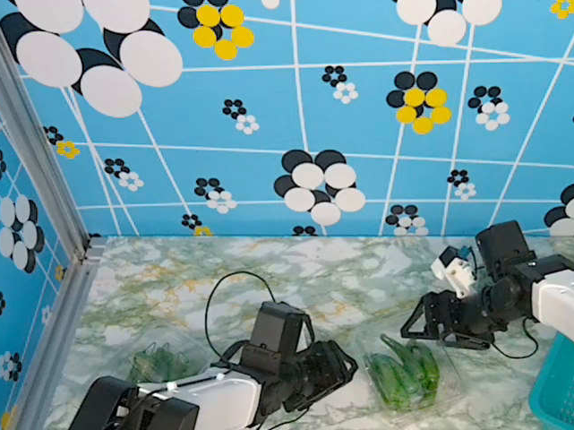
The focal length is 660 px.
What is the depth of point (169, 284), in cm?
116.5
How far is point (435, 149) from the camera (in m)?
1.11
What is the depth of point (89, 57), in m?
1.01
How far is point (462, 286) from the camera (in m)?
0.96
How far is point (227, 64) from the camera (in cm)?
100.1
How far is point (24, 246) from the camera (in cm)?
109.4
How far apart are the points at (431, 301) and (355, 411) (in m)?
0.21
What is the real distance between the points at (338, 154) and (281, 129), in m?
0.10
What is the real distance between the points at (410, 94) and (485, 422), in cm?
52.2
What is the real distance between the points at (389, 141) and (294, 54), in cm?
22.0
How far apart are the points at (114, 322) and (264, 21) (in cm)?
54.6
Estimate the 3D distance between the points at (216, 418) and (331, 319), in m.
0.49
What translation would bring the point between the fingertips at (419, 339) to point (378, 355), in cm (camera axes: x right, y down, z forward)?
-6.2, 2.7, 2.3
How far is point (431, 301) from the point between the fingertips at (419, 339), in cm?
10.1
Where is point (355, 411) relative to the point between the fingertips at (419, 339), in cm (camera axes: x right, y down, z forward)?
-9.9, 11.0, -0.7
